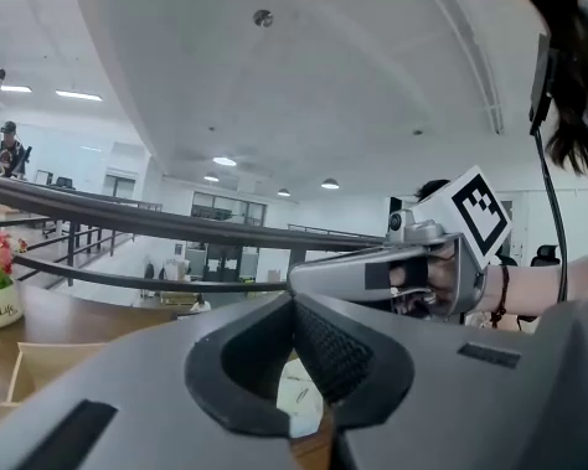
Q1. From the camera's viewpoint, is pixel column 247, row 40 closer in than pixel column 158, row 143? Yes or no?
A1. yes

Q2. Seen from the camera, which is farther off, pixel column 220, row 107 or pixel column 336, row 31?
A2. pixel column 220, row 107

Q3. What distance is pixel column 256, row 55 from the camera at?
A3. 199 cm

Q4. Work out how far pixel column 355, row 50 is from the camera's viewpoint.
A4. 171 cm

